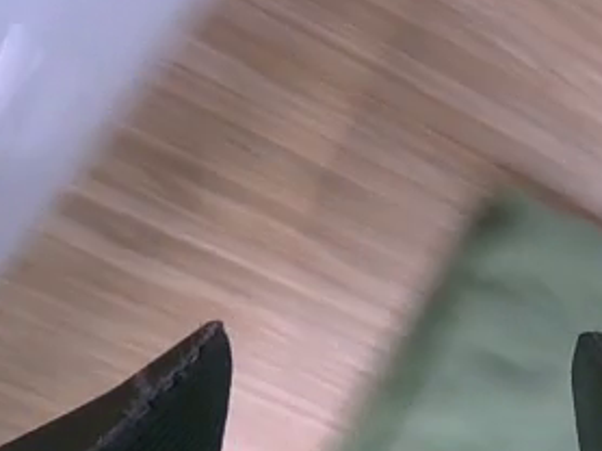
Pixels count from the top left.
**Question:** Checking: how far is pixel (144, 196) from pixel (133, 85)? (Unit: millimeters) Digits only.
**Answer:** 22

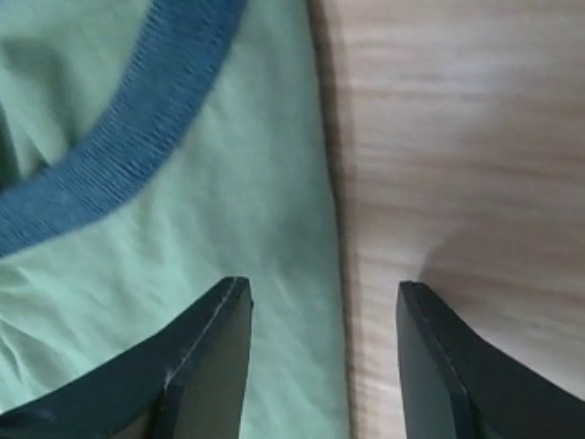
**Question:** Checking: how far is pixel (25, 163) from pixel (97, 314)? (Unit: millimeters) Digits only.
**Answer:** 44

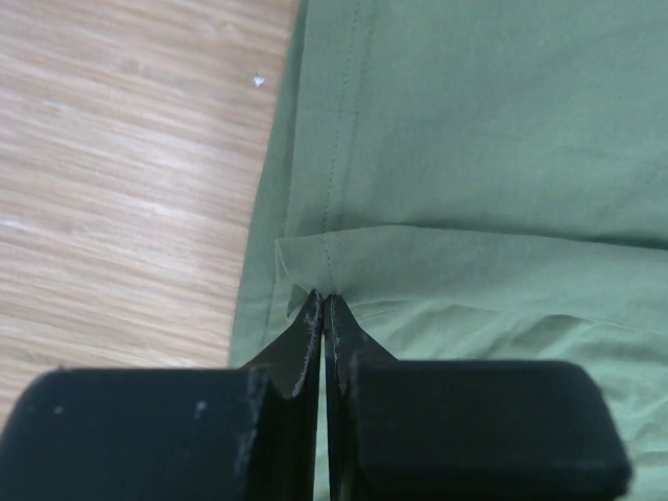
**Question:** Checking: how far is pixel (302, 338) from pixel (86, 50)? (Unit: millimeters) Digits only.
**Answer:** 133

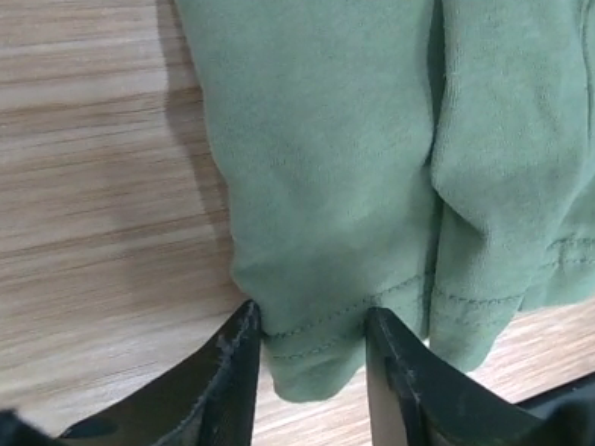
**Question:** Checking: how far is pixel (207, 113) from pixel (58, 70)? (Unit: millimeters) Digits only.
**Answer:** 28

